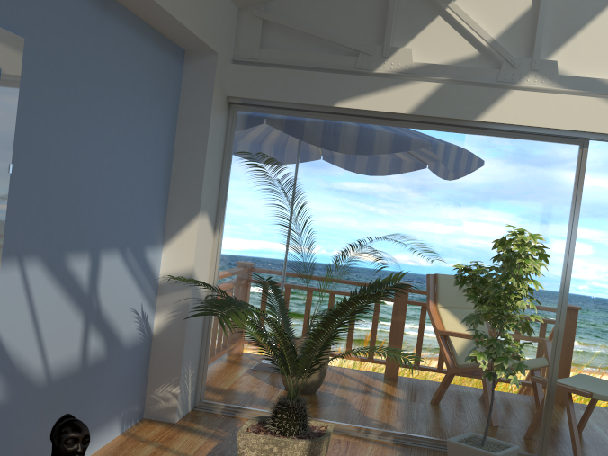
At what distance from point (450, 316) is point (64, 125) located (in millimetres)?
2674

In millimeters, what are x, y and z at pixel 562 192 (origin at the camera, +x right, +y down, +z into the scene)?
(1545, -209, 4804)

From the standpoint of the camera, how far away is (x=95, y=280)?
378cm

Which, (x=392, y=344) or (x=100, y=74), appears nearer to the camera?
(x=100, y=74)

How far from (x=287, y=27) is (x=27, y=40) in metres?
2.35

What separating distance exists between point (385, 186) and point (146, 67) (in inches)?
65.7

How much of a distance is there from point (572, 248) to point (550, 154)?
0.58m

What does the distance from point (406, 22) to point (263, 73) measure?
0.93 metres

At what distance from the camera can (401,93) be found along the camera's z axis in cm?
481

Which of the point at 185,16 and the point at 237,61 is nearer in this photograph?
the point at 185,16

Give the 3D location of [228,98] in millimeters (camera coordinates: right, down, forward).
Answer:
(-477, -812, 5006)

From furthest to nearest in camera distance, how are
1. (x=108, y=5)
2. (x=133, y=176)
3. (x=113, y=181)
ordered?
(x=133, y=176) > (x=113, y=181) > (x=108, y=5)

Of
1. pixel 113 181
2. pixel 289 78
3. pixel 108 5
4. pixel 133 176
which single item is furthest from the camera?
pixel 289 78

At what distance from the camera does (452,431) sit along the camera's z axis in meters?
4.91

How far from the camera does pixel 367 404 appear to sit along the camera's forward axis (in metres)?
4.98

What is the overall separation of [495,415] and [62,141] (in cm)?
308

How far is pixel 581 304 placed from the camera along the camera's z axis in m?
11.1

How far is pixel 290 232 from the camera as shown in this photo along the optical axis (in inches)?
199

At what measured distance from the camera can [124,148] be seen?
3941 millimetres

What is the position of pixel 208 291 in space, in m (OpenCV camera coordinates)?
(-0.61, 0.41, 5.10)

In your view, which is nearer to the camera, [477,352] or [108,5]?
[108,5]

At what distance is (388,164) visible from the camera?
4949 millimetres

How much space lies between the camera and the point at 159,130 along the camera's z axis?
4419 mm
